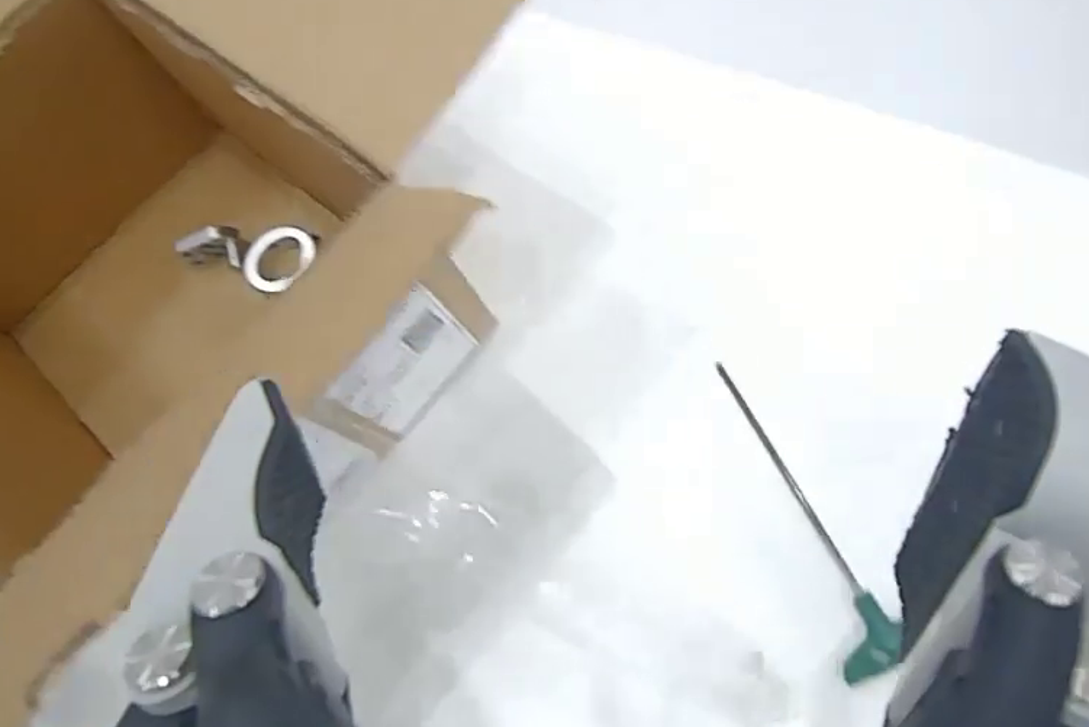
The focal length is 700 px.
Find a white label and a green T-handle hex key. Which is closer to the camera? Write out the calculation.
White label: at (403, 370), depth: about 38.3 cm
Green T-handle hex key: at (879, 652), depth: about 34.2 cm
Compare the depths: 34.2 < 38.3
Closer: green T-handle hex key
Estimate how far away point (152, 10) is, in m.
0.37
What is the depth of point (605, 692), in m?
0.36
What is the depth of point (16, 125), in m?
0.42
